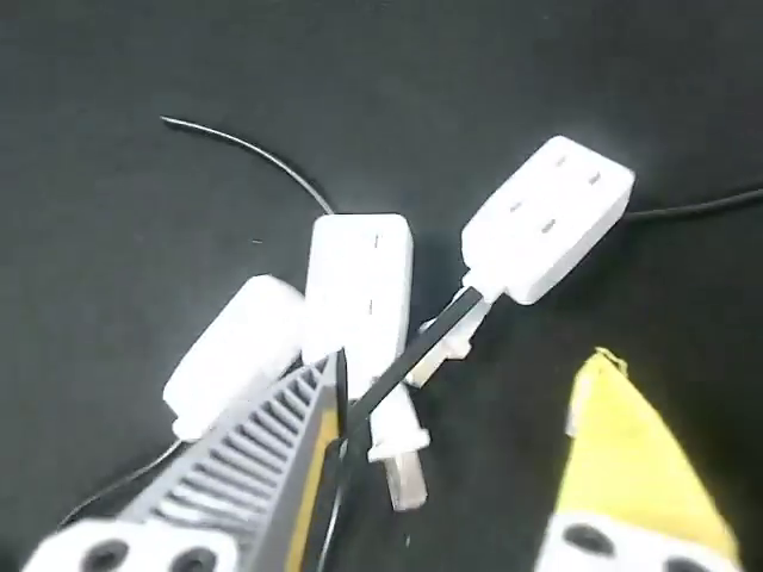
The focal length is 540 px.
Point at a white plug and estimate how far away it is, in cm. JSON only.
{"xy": [250, 344], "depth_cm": 16.3}
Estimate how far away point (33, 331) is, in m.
0.202
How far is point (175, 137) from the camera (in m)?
0.206
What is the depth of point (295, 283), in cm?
19.0
